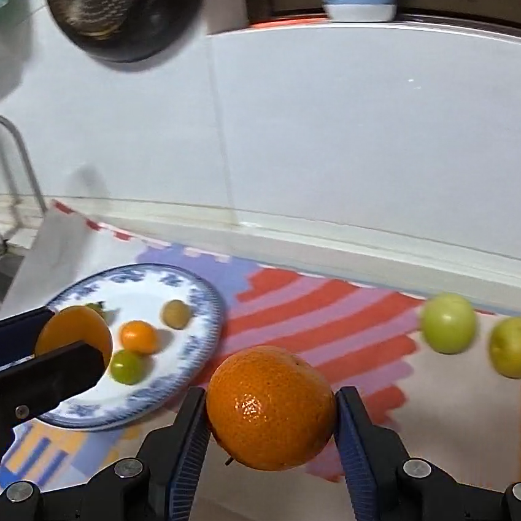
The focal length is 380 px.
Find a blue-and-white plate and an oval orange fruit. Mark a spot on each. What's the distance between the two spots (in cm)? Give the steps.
Blue-and-white plate: at (131, 292), depth: about 39.0 cm
Oval orange fruit: at (271, 405), depth: about 10.1 cm
Gap across the image: about 15.5 cm
Depth gap = 39.0 - 10.1 = 28.9 cm
Total distance = sqrt(gap across the image^2 + depth gap^2) = sqrt(15.5^2 + 28.9^2) = 32.8 cm
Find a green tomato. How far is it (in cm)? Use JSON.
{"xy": [448, 320], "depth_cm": 27.6}
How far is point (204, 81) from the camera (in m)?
0.314
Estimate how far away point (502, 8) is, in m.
0.210
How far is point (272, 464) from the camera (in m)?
0.102
